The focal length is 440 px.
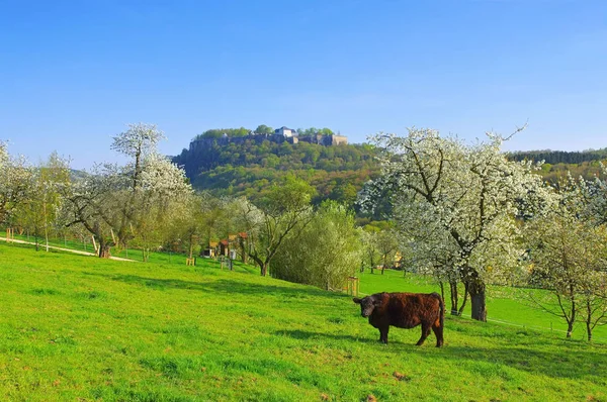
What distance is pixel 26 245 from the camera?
4759cm

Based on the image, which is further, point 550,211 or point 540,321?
point 540,321

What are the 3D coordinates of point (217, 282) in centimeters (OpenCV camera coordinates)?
(-575, 541, 2944)

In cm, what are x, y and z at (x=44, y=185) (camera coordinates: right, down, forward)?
(-2478, -150, 4228)

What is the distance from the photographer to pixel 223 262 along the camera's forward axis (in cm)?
5438

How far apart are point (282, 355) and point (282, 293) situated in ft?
46.1

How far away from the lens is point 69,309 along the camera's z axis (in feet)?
50.9

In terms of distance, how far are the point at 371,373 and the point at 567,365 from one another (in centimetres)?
839

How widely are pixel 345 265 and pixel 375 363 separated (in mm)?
32555

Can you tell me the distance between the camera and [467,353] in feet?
51.6

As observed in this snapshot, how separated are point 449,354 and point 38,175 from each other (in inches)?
1727

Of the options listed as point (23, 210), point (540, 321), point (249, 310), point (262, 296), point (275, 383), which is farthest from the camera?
point (540, 321)

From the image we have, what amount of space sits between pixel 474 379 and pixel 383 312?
142 inches

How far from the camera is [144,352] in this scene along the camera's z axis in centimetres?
1150

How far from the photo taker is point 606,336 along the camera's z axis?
154 feet

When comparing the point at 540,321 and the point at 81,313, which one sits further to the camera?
the point at 540,321

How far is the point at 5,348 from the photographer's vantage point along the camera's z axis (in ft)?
32.6

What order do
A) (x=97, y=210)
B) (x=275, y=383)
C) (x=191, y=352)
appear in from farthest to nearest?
(x=97, y=210)
(x=191, y=352)
(x=275, y=383)

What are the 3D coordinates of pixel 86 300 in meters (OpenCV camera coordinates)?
(-8.74, 4.01, 17.83)

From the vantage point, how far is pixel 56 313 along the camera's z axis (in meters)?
14.6

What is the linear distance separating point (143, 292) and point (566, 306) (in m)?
30.1

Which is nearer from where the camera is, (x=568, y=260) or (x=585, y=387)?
(x=585, y=387)

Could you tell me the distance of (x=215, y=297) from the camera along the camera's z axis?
2323 cm
